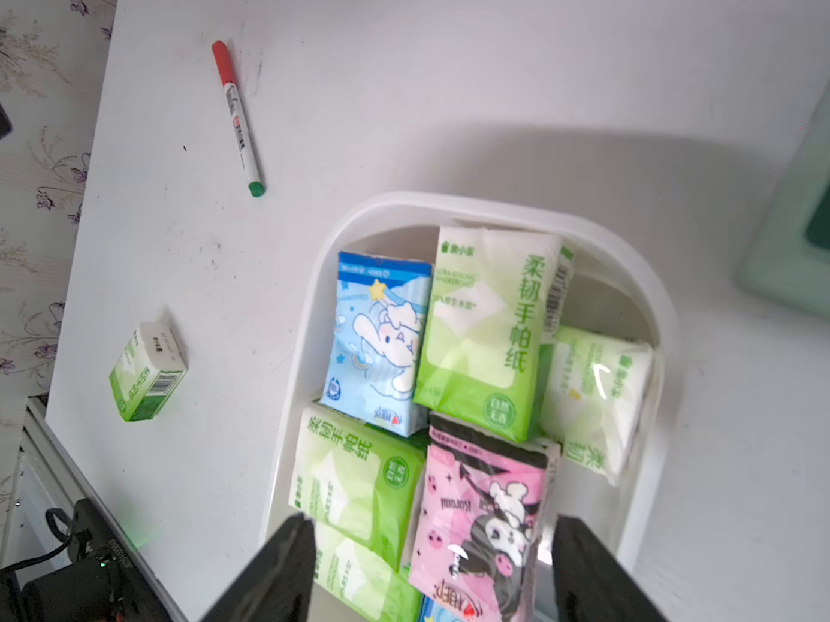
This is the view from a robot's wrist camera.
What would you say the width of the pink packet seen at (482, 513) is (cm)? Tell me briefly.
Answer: To grasp the pink packet seen at (482, 513), the gripper must open about 4.9 centimetres.
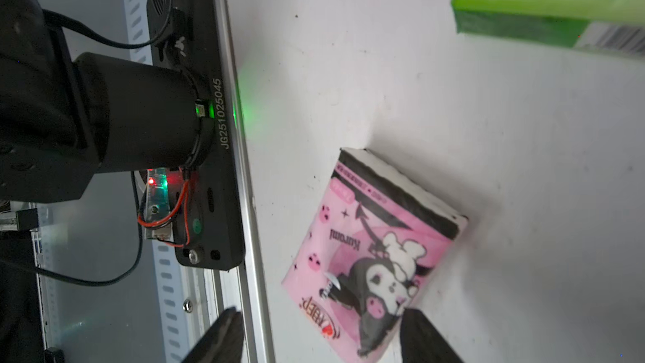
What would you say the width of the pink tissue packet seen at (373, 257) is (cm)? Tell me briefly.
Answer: To grasp the pink tissue packet seen at (373, 257), the gripper must open about 4.9 centimetres.
